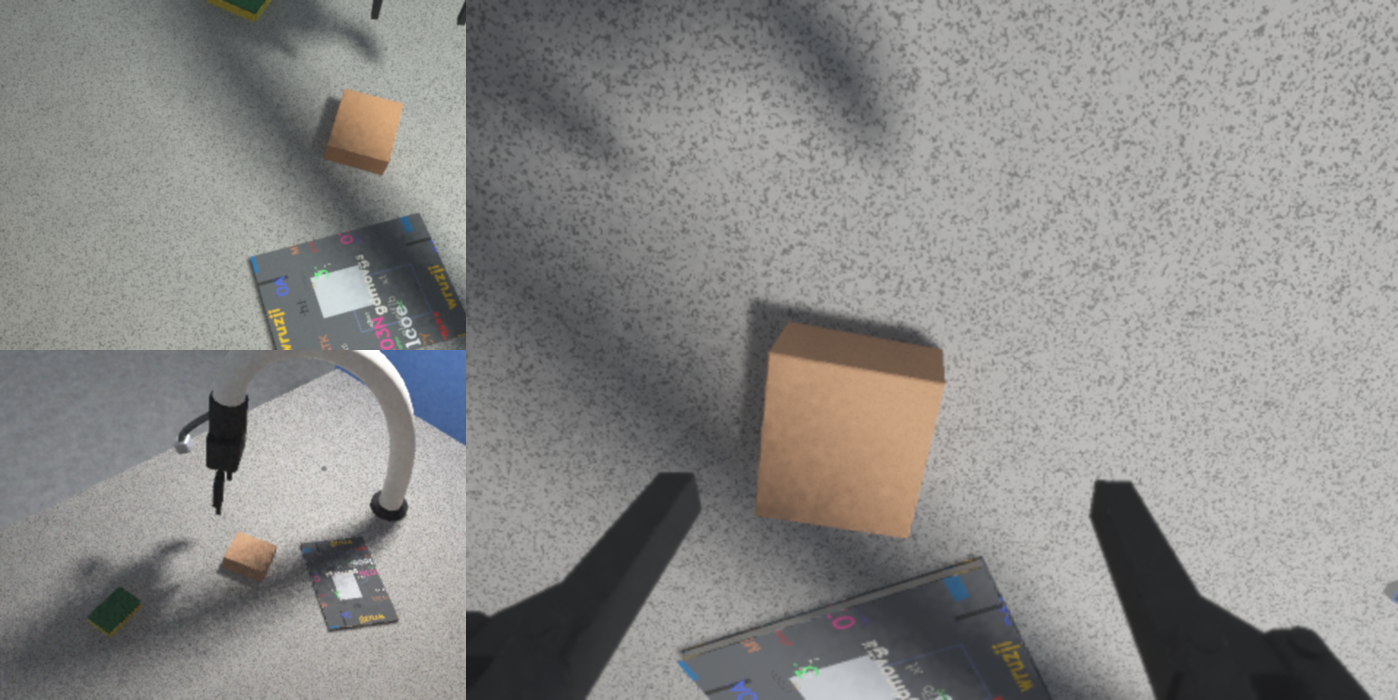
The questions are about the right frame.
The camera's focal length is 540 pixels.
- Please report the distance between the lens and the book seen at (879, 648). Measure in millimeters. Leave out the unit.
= 358
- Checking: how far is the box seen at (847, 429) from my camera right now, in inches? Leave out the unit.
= 10
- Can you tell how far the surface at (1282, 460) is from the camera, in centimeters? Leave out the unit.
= 31
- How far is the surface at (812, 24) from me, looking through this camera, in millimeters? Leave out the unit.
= 220
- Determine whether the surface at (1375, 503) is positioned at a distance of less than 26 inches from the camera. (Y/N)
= Y.
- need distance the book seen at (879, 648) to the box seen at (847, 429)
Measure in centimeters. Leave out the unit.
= 19
